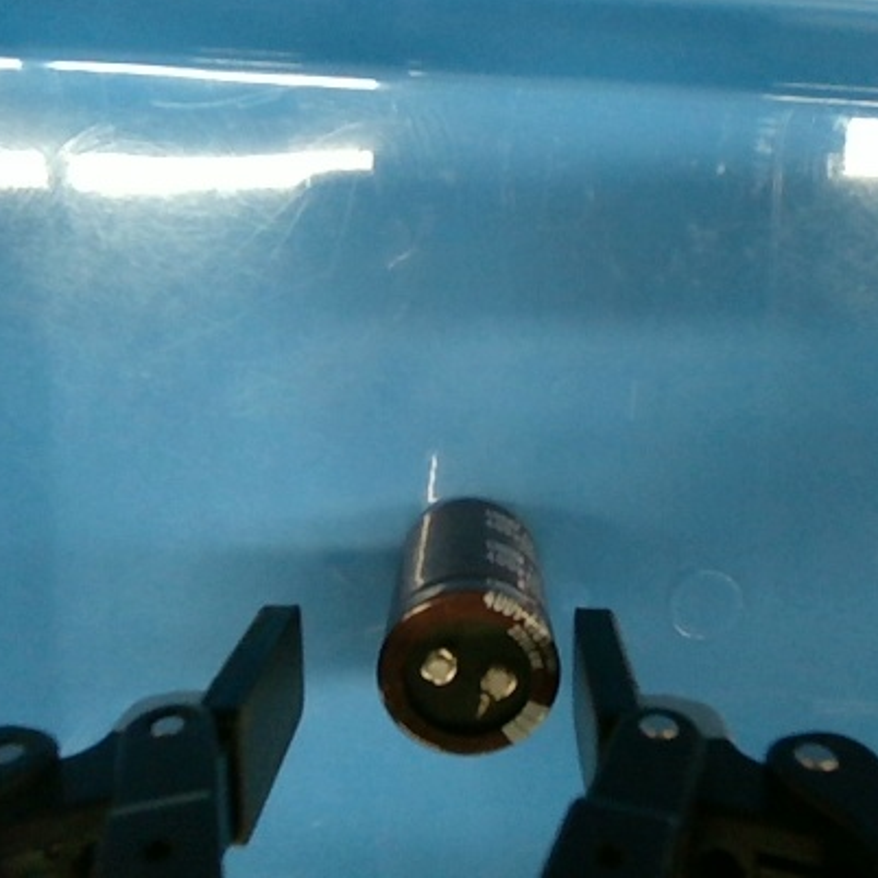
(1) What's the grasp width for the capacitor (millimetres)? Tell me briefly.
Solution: The span of the capacitor from edge to edge is 26 millimetres.
